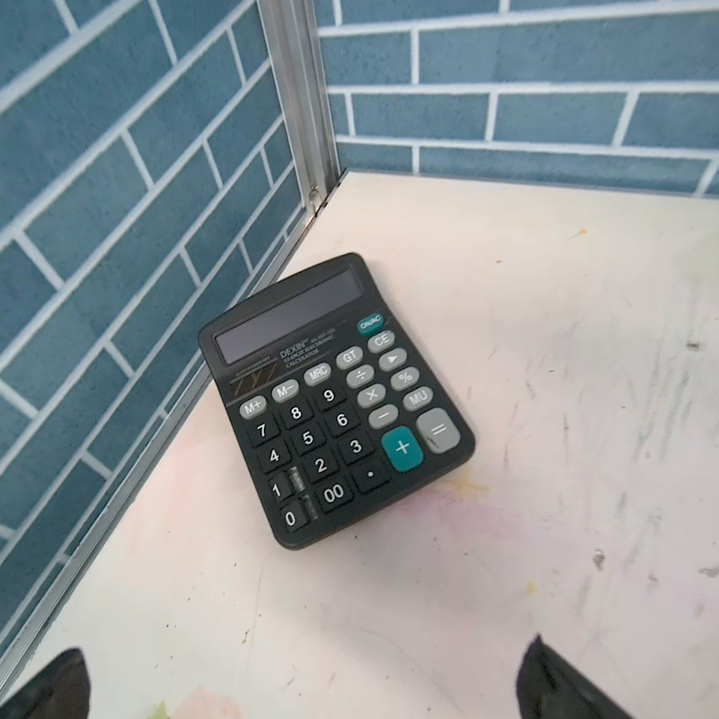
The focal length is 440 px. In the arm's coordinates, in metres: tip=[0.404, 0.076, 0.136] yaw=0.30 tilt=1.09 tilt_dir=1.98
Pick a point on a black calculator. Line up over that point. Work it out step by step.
Black calculator: pixel (349, 426)
Going straight down, the gripper lands at: (353, 703)
Error right in the picture ≈ 0.010 m
Error up in the picture ≈ 0.123 m
Picture right, in the arm's axes = (cos(yaw), sin(yaw)) = (cos(0.30), sin(0.30)) = (0.955, 0.296)
Picture up, in the arm's axes = (-sin(yaw), cos(yaw)) = (-0.296, 0.955)
Move = error right × picture right + error up × picture up = 0.010 × (0.955, 0.296) + 0.123 × (-0.296, 0.955) = (-0.027, 0.120) m
New position = tip + move = (0.404, 0.076) + (-0.027, 0.120) = (0.377, 0.196) m
Length of the move = √((-0.027)² + 0.120²) = 0.123 m
Lined up before the move (within 0.02 m)? 0.123 ≥ 0.02, so no
